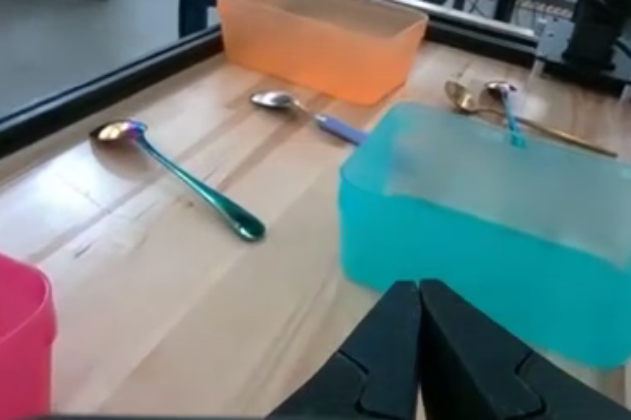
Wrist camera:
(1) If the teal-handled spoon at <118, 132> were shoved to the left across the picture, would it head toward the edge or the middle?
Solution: The edge.
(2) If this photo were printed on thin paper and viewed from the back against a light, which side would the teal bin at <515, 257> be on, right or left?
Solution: Left.
